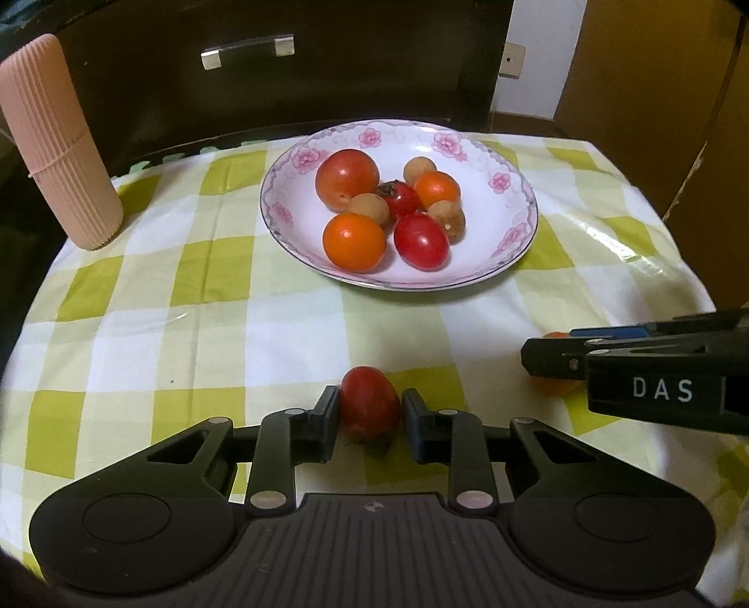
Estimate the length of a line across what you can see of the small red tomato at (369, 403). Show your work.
Physical span ≈ 3.4 cm
Endpoints: (368, 443), (371, 367)
Span in the image = √((371 - 368)² + (443 - 367)²) = 76 px
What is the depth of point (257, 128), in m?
0.33
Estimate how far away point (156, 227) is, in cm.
23.9
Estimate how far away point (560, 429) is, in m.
0.16
